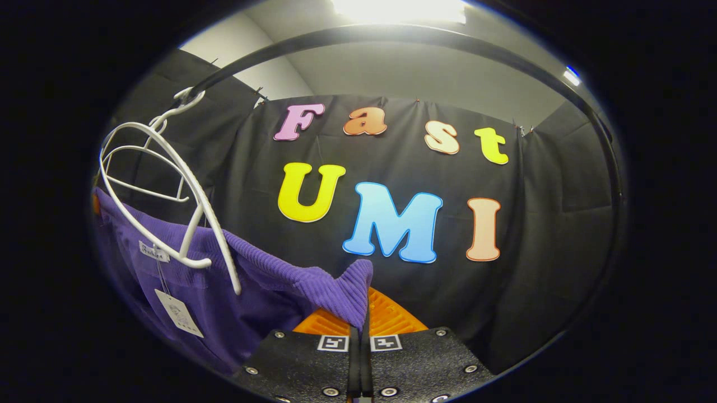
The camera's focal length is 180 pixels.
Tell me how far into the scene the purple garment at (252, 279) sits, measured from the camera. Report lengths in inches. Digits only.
5.8
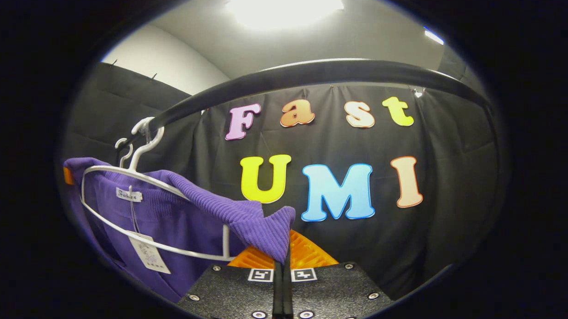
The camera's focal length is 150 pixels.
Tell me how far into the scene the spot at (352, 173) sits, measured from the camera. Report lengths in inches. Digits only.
25.5
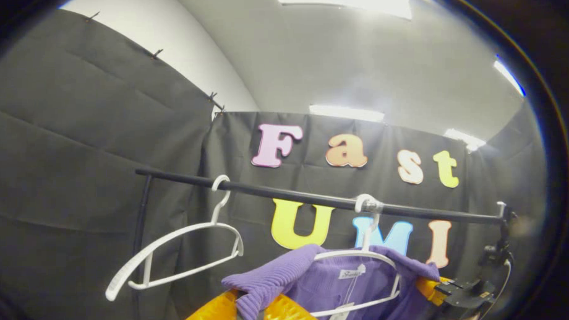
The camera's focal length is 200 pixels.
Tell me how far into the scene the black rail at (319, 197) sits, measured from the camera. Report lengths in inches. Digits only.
12.2
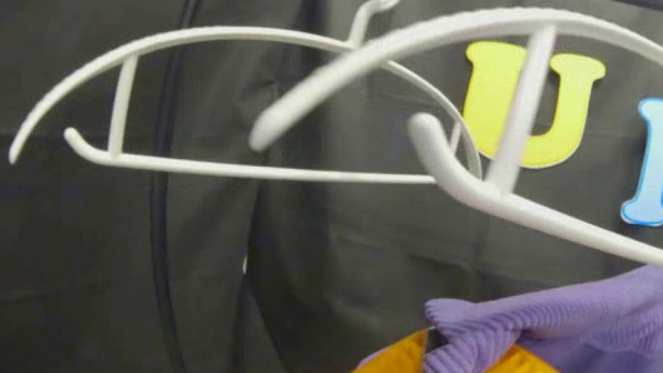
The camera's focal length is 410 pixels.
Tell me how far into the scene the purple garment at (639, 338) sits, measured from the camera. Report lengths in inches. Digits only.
4.8
